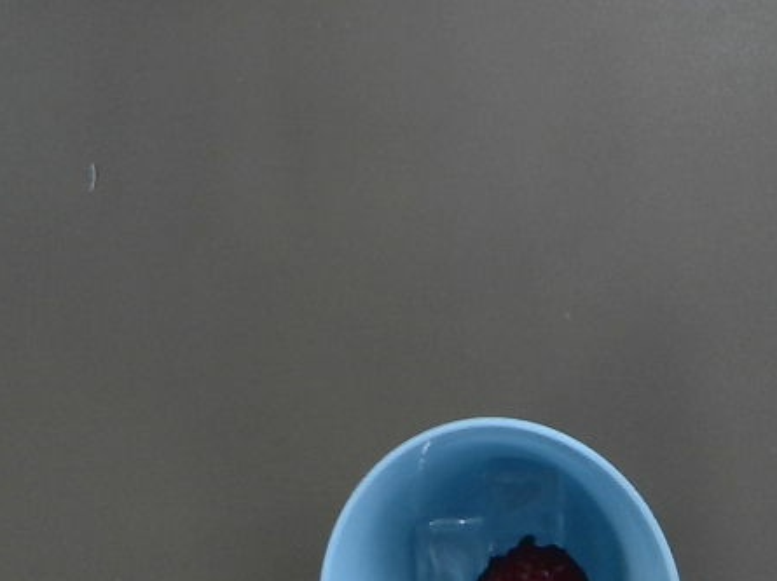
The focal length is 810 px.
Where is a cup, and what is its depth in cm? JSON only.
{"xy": [470, 480], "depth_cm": 23.0}
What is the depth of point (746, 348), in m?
0.26
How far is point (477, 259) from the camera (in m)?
0.28
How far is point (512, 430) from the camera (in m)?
0.19
